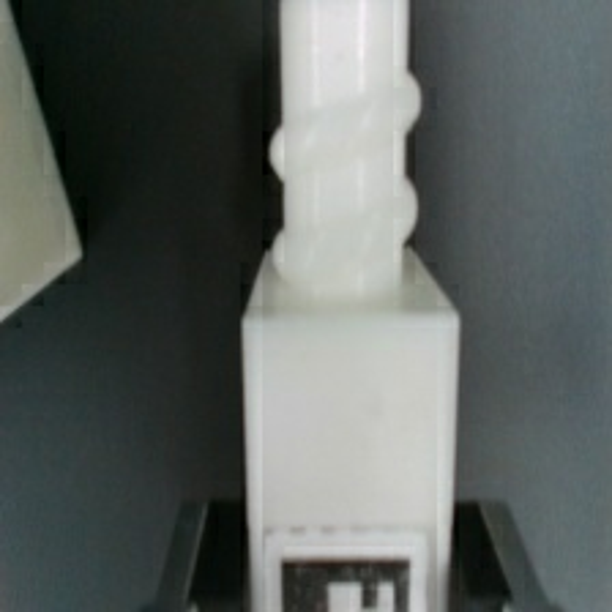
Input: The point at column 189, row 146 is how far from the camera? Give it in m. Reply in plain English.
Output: Measured from the camera, the point at column 189, row 146 is 0.090 m away.
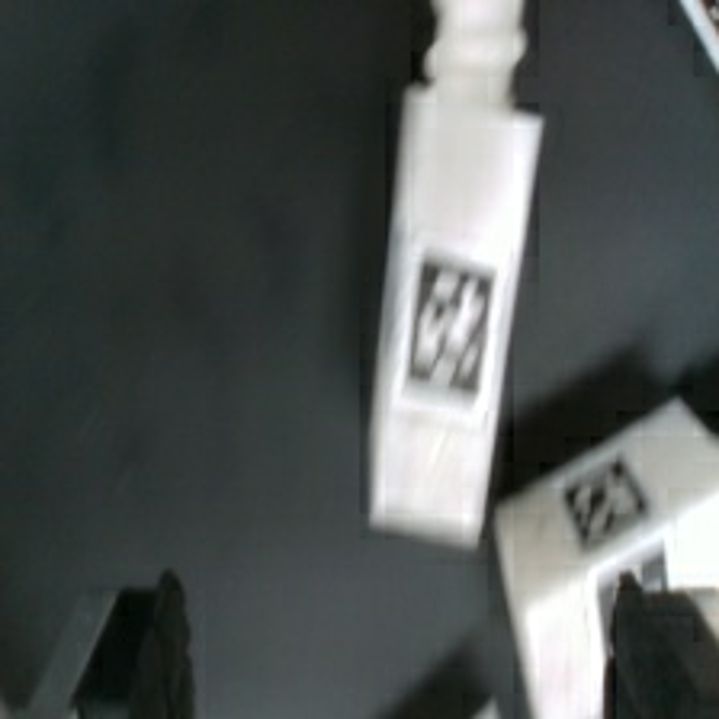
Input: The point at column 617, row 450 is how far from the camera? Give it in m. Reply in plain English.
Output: Measured from the camera, the point at column 617, row 450 is 0.166 m away.
